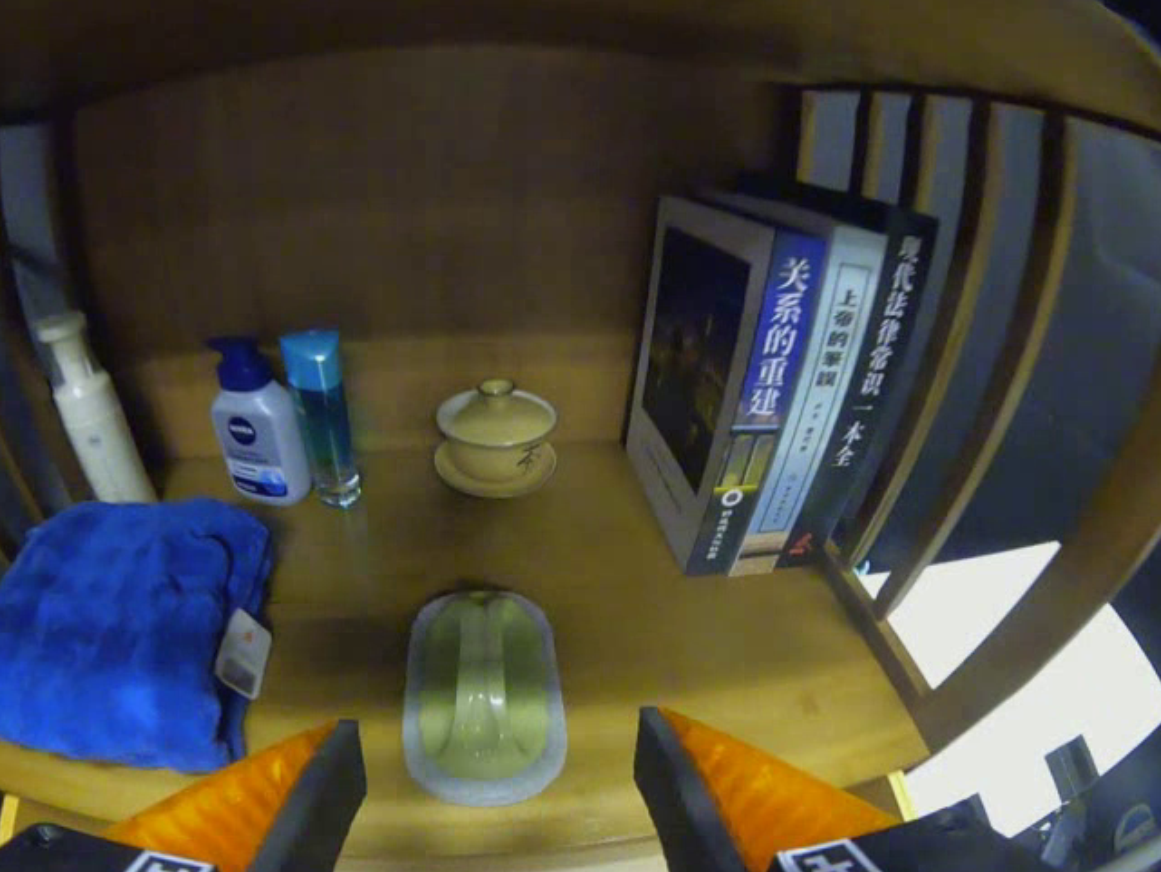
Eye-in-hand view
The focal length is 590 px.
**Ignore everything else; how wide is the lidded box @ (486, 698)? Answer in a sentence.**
From the image, the width of the lidded box @ (486, 698) is estimated at 0.075 metres.

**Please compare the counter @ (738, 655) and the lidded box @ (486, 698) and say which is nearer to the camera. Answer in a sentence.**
Of the counter @ (738, 655) and the lidded box @ (486, 698), the one in front from the camera's view is the lidded box.

